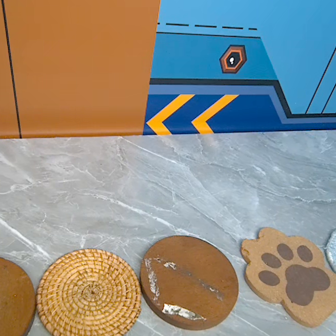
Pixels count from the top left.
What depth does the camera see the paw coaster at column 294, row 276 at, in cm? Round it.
~41 centimetres.

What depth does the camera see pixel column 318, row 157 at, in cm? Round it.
~62 centimetres.

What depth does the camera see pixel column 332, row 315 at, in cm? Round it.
~38 centimetres.

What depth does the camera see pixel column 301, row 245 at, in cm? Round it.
~45 centimetres.

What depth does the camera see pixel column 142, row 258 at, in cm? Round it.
~39 centimetres.

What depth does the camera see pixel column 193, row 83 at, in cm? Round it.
~59 centimetres.

